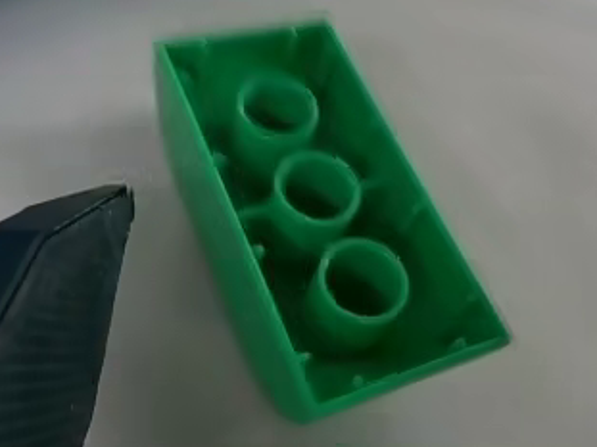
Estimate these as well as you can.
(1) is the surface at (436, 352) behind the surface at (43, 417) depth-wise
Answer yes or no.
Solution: yes
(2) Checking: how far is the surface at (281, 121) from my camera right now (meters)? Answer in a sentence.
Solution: It's about 0.130 meters away.
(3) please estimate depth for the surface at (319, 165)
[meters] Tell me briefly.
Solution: 0.115 meters.
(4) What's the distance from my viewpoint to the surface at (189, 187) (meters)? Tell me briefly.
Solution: 0.125 meters from the camera.
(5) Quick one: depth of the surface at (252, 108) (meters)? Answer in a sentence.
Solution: It's roughly 0.127 meters from the lens.
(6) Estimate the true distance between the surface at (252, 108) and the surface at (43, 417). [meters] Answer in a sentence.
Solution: They're about 0.068 meters apart.
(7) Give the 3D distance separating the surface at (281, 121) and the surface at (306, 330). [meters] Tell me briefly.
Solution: About 0.038 meters.
